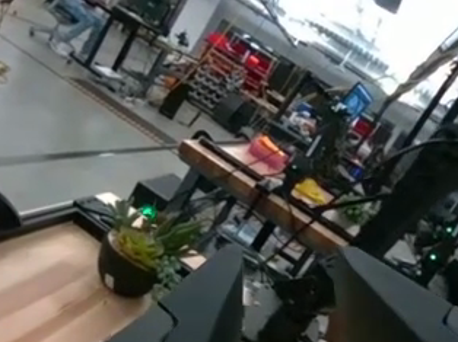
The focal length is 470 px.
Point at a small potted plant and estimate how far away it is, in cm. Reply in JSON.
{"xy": [145, 243], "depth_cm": 61.3}
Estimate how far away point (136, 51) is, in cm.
577.5
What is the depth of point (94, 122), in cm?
439.8
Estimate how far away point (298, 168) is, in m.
1.797
